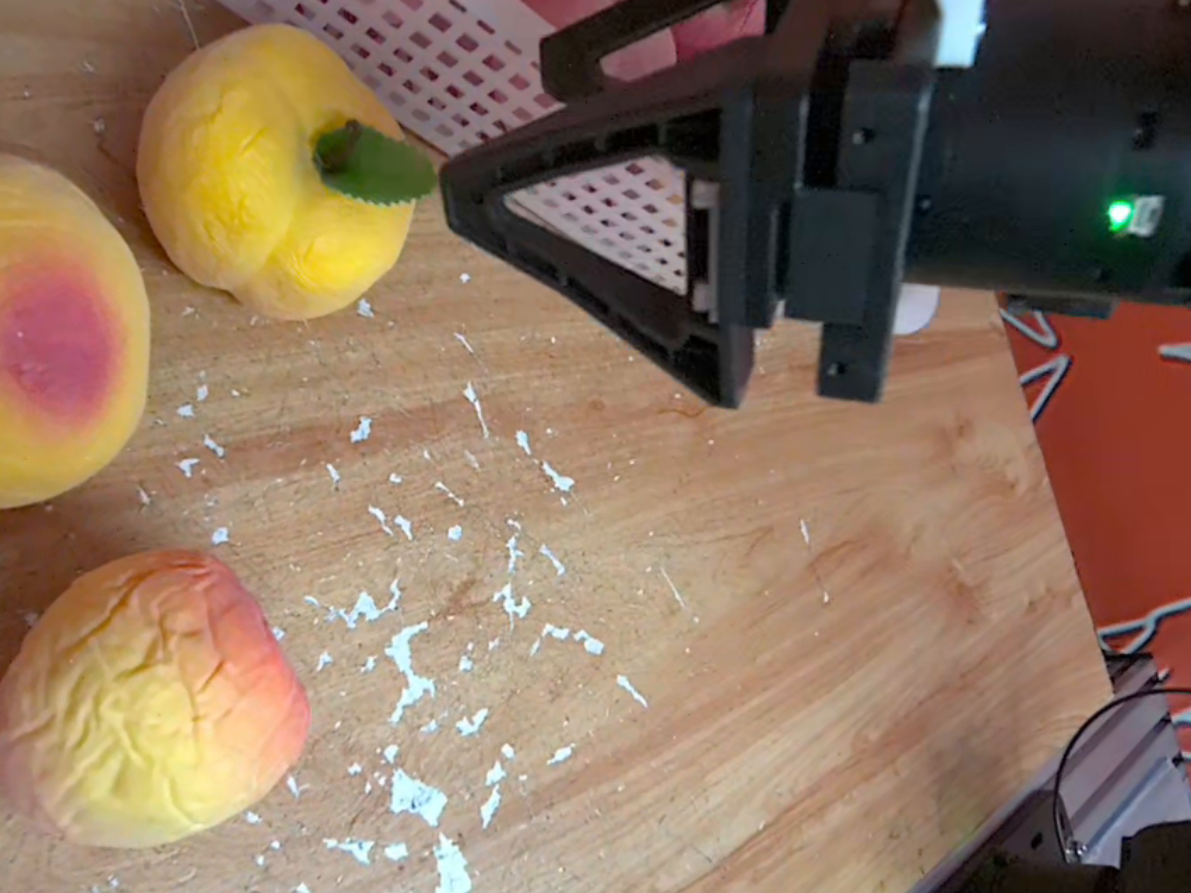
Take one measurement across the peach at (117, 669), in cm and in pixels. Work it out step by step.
True size ≈ 6.3 cm
Opposite edges: (74, 581), (198, 830)
Apparent size = √((198 − 74)² + (830 − 581)²) = 278 px
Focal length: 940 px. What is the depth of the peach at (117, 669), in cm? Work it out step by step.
Distance = focal length × true size / apparent size = 940 × 6.3 / 278 = 21.3 cm
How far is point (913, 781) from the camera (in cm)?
49.8
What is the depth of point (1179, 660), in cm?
70.8
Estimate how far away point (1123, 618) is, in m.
0.731
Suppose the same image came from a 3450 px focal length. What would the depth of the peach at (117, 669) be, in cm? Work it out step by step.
Distance = focal length × true size / apparent size = 3450 × 6.3 / 278 = 78.2 cm
